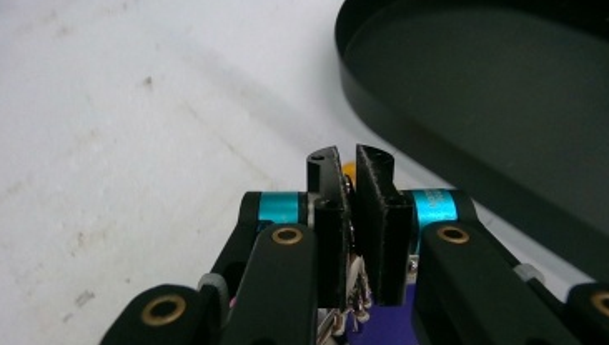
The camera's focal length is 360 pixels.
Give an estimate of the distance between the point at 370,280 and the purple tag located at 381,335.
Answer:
1.5 inches.
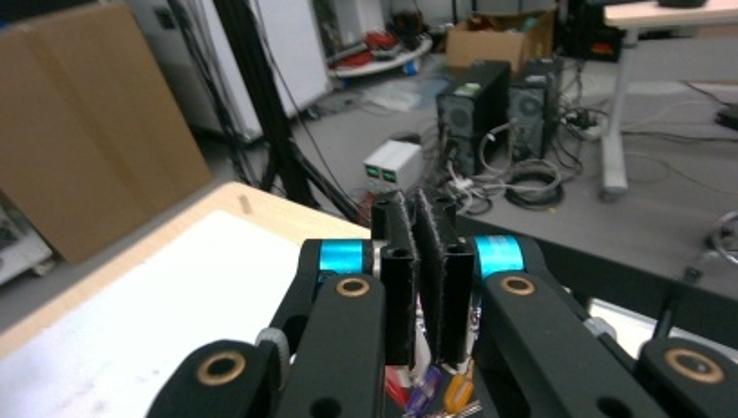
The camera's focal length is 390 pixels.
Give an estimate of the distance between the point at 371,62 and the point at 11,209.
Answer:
85.4 inches.
